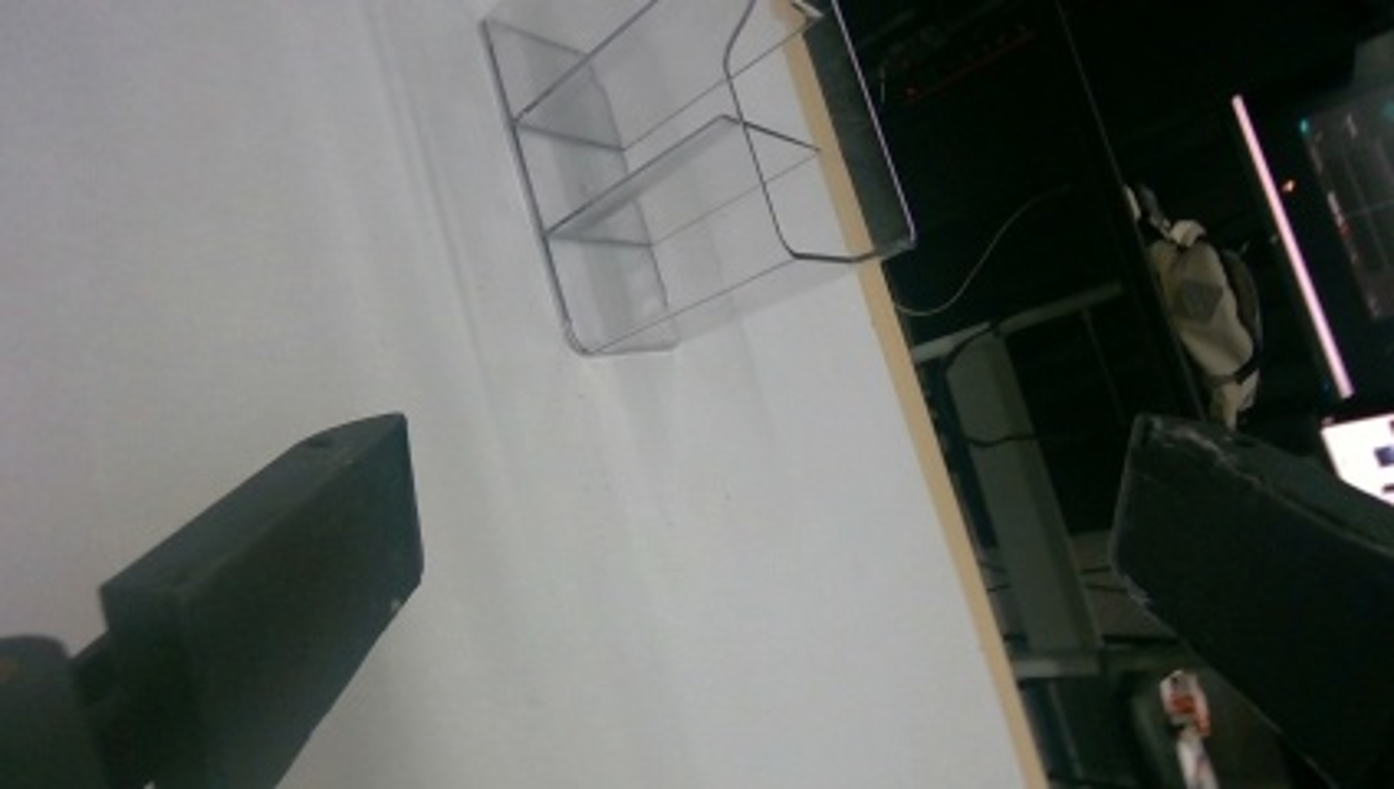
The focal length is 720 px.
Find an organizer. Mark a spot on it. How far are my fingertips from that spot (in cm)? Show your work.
Where the fingertips would meet: at (751, 448), depth ≈ 11.2 cm
Organizer: at (678, 159), depth ≈ 20.2 cm
Ahead = object depth - fingertip depth = 20.2 - 11.2 = 9.0 cm
Right of the fingertips ≈ -1.3 cm
Down from the fingertips ≈ -7.5 cm
Distance = sqrt(ahead^2 + right^2 + down^2) = sqrt(9.0^2 + (-1.3)^2 + (-7.5)^2) = 11.8 cm
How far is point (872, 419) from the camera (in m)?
0.390
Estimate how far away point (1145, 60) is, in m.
1.743
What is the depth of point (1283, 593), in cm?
6.6
